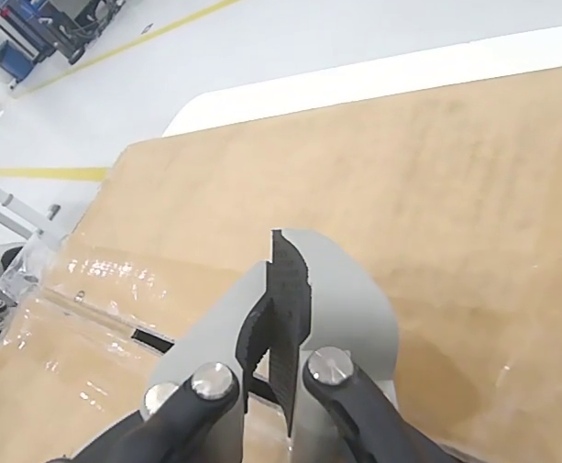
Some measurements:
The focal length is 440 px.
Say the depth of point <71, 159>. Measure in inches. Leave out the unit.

119.6

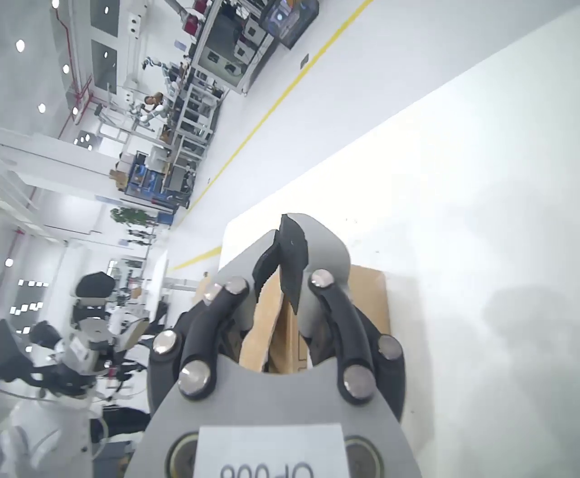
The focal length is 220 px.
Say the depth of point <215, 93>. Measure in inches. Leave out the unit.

193.7

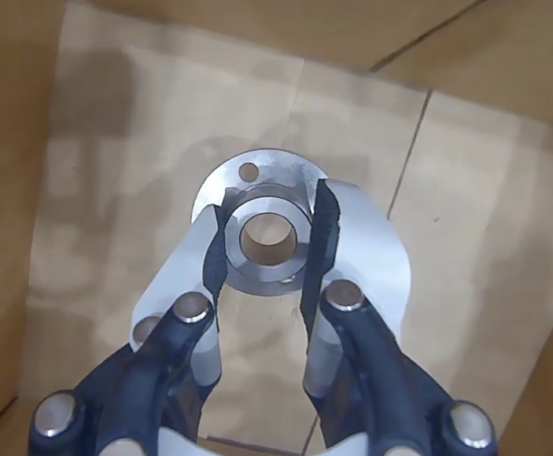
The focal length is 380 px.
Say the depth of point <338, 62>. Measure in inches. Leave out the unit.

7.0

